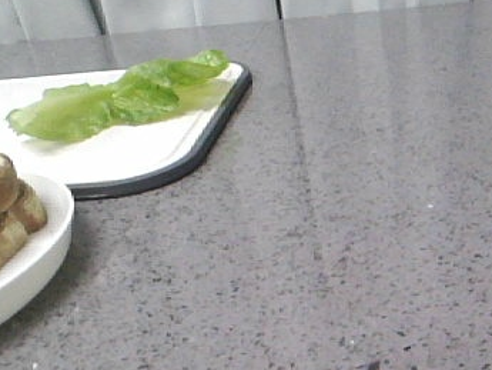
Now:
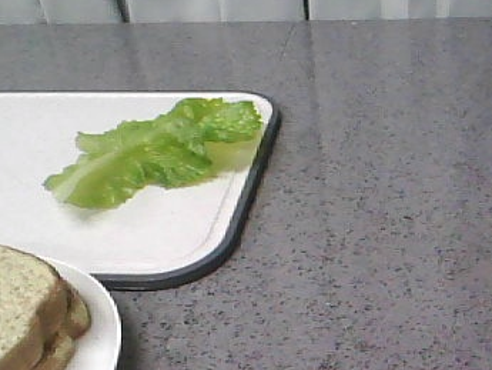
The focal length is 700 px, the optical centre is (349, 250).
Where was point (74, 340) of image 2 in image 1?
[28, 232]
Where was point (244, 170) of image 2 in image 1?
[213, 108]
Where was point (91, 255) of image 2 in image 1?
[52, 175]
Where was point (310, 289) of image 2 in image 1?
[277, 184]
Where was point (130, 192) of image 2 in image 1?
[96, 130]
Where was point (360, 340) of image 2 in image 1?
[329, 213]
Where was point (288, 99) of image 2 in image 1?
[260, 66]
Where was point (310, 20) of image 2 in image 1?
[283, 19]
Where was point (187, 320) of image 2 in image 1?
[148, 215]
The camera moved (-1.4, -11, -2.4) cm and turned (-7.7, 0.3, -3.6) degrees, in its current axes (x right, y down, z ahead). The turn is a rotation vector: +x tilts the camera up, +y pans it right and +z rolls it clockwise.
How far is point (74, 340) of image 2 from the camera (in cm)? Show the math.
Match in image 1: (28, 232)
Lens distortion: small
With the camera's turn undone = (28, 232) rotated by (7.7, -0.3, 3.6) degrees = (24, 116)
Disparity in y = 116 - 340 = -224 px
Pixels from centre = 116 - 250 = -134 px
Depth = (focal length × move down - pixels from centre × move ahead) / disparity = (700 × (-11) - (-134) × (-2.4)) / (-224) = (-7700 - 321.6) / (-224) = -8021.6 / (-224) = 35.8 cm
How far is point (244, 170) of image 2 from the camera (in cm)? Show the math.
Match in image 1: (213, 108)
Lens distortion: small
With the camera's turn undone = (213, 108) rotated by (7.7, -0.3, 3.6) degrees = (216, -2)
Disparity in y = -2 - 170 = -172 px
Pixels from centre = -2 - 250 = -252 px
Depth = (focal length × move down - pixels from centre × move ahead) / disparity = (700 × (-11) - (-252) × (-2.4)) / (-172) = (-7700 - 604.8) / (-172) = -8304.8 / (-172) = 48.3 cm
